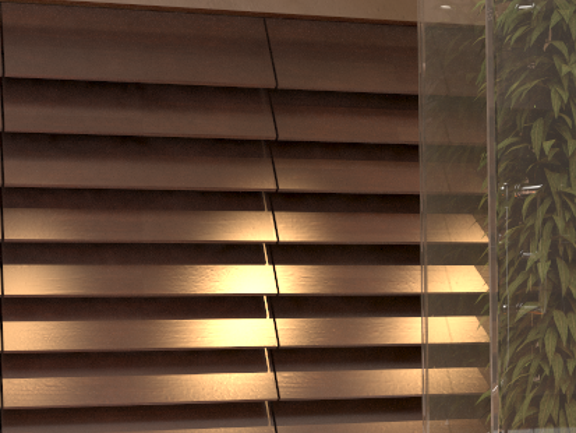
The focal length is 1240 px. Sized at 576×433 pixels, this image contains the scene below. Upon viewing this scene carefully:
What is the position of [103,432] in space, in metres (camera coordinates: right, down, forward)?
(-0.64, 0.75, 4.31)

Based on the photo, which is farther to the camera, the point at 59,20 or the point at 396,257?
the point at 396,257

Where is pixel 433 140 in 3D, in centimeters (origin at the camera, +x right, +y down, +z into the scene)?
(33, -17, 285)

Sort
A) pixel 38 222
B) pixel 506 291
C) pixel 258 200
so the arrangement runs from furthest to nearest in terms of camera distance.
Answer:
pixel 258 200 → pixel 38 222 → pixel 506 291

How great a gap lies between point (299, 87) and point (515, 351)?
2157mm

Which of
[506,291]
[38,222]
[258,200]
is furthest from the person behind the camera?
[258,200]

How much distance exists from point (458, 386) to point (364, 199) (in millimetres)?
2041

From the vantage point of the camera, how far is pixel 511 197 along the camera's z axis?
2601mm

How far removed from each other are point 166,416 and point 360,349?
30.8 inches

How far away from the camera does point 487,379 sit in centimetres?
258

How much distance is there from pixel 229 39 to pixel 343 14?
0.46 m

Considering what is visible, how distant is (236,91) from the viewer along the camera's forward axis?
15.0ft

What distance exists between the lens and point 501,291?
258cm

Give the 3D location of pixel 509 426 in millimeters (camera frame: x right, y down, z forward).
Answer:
(459, 435, 2568)

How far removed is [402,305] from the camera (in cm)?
471

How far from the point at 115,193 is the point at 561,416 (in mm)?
2223

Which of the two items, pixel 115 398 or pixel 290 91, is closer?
pixel 115 398

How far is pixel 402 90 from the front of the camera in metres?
4.67

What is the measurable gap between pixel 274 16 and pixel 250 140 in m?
0.49

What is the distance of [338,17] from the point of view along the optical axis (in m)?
4.71

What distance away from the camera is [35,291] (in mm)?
4216

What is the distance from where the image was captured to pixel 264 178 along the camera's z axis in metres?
4.51

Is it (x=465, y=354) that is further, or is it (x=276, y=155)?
(x=276, y=155)
